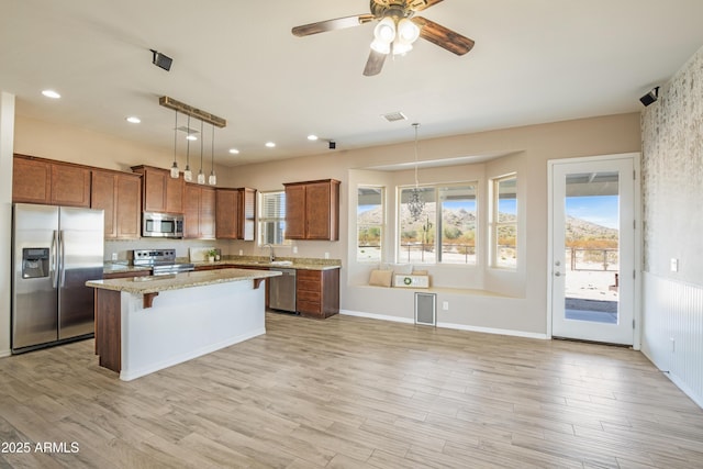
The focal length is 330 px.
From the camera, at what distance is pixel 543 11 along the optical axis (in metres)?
2.26

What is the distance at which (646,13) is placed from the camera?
227cm

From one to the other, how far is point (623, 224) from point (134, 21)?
5.41 meters

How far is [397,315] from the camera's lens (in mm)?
5414

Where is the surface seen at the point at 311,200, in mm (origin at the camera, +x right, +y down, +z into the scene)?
(-730, -620, 5984)

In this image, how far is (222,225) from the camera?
670 cm

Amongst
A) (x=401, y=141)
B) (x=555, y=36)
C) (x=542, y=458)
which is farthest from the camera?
(x=401, y=141)

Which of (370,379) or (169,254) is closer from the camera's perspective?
(370,379)

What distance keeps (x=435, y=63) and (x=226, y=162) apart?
524 cm

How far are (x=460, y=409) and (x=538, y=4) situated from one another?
2.98m

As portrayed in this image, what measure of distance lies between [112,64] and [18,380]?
10.0 feet

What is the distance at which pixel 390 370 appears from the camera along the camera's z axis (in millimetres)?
3379

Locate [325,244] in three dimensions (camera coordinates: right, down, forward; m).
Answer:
(-0.48, 0.19, 6.15)

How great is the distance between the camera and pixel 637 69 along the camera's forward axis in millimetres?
3025

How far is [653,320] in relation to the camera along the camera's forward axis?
3.65m

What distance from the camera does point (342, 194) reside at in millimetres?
5961

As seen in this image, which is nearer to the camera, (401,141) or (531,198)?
(531,198)

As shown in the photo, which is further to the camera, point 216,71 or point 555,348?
point 555,348

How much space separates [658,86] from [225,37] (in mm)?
4155

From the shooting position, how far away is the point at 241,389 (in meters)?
2.95

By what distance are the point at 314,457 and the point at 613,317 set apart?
4093 mm

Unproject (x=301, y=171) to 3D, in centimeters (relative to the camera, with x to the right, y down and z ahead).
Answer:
(-98, -122, 642)

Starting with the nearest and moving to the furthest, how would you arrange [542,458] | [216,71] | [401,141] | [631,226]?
[542,458] < [216,71] < [631,226] < [401,141]
